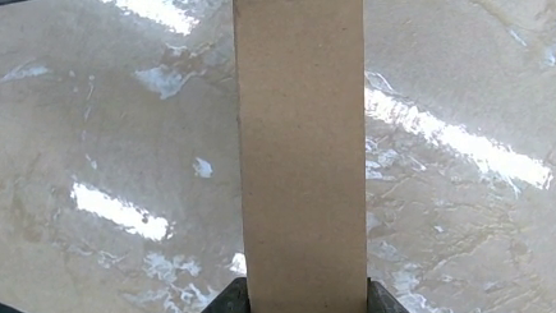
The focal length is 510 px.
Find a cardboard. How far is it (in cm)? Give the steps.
Pixel: (299, 23)
Endpoints: (244, 224), (364, 222)
Apparent span = sqrt((364 - 244)^2 + (224 - 222)^2) = 120 px
Real span ≈ 2.9 cm
Distance from the camera = focal length * real span / apparent span = 510 * 2.9 / 120 = 12.3 cm
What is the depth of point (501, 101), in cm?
24.9
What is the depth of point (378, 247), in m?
0.26
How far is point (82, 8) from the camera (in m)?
0.25
